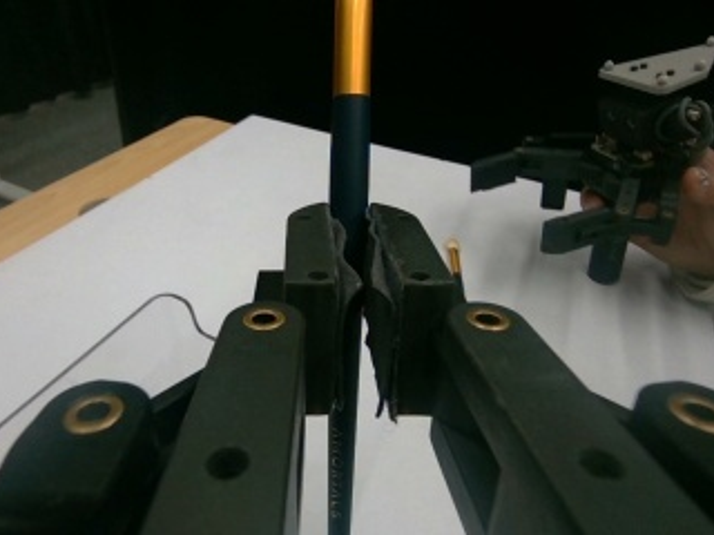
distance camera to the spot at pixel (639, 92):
32.4 cm
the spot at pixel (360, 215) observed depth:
11.4 cm
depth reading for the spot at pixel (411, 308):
8.3 cm
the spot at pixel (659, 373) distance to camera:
33.8 cm
